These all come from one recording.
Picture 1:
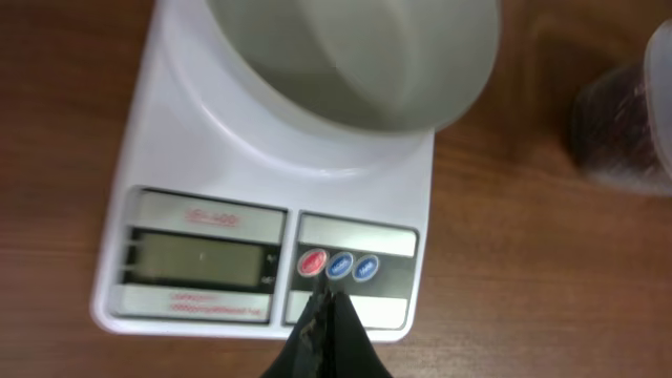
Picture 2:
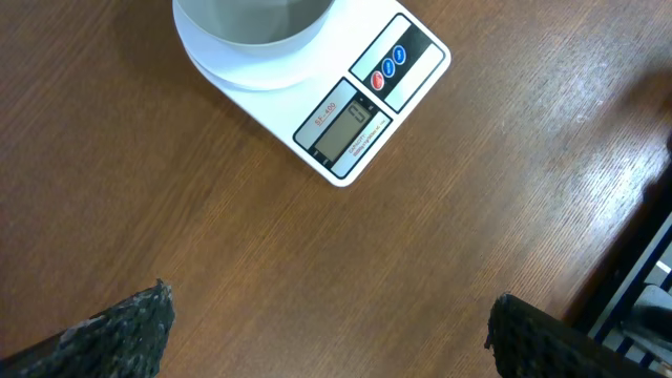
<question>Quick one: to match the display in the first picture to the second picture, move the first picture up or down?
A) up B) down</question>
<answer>A</answer>
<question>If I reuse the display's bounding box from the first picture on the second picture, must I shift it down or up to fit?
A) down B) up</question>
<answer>B</answer>
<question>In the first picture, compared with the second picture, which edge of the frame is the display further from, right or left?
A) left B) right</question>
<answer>B</answer>
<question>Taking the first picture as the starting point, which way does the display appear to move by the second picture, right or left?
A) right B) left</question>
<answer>A</answer>
